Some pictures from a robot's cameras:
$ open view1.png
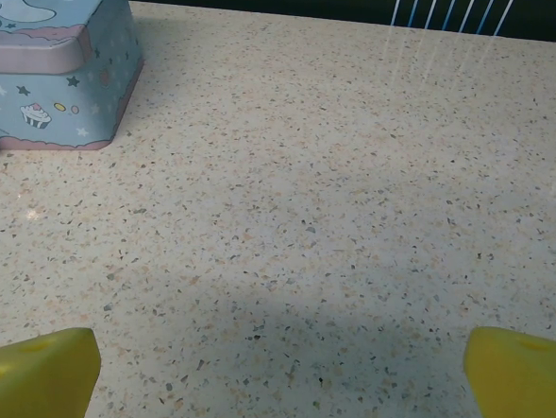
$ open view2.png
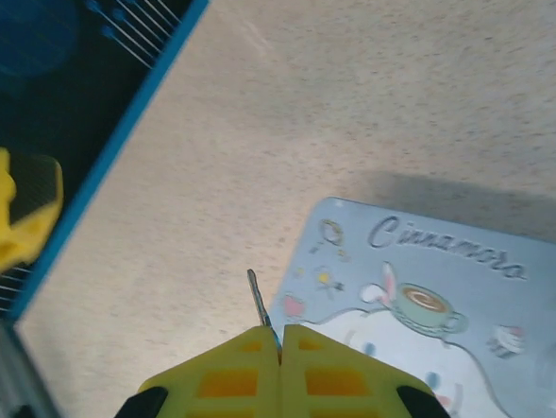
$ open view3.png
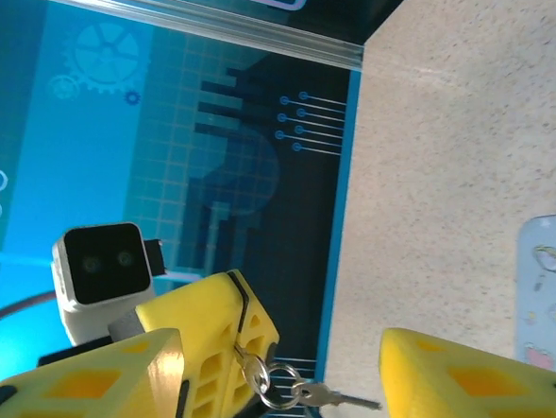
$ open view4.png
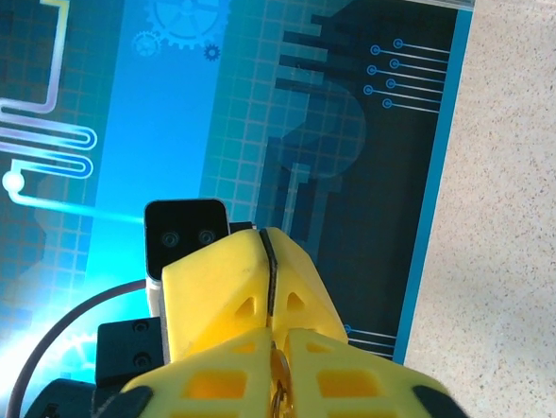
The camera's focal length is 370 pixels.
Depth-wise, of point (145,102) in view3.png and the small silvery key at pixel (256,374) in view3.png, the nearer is the small silvery key at pixel (256,374) in view3.png.
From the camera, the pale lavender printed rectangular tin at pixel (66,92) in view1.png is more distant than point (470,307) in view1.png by 0.030 m.
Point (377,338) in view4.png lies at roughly 0.701 m from the camera.
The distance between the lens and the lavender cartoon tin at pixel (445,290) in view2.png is 0.194 m.
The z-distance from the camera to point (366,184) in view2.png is 0.335 m.
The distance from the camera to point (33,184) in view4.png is 0.679 m.
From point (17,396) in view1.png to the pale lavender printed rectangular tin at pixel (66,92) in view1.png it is 0.197 m.
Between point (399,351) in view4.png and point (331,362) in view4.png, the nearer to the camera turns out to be point (331,362) in view4.png.
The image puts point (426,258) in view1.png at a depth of 0.204 m.
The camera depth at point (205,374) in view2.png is 0.070 m.
